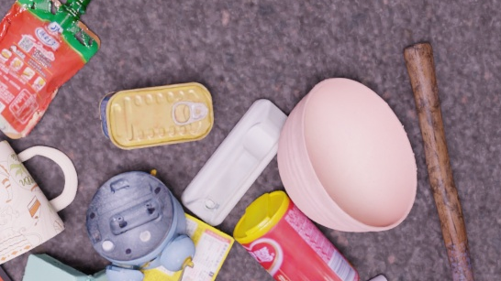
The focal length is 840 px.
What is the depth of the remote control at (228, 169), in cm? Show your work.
Edges: (280, 109), (195, 215)
True size parallel to the image plane ≈ 13.5 cm
Size in the image = √((280 − 195)² + (215 − 109)²) = 136 px
Depth = focal length × true size ÷ size in the image = 840 × 13.5 ÷ 136 = 83.4 cm
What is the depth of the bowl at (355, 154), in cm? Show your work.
Edges: (346, 78), (346, 232)
True size parallel to the image plane ≈ 14.9 cm
Size in the image = 232 − 78 = 154 px
Depth = focal length × true size ÷ size in the image = 840 × 14.9 ÷ 154 = 81.3 cm
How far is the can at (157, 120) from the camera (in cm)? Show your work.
Edges: (101, 121), (213, 108)
True size parallel to the image plane ≈ 10.6 cm
Size in the image = √((213 − 101)² + (121 − 108)²) = 113 px
Depth = focal length × true size ÷ size in the image = 840 × 10.6 ÷ 113 = 78.8 cm
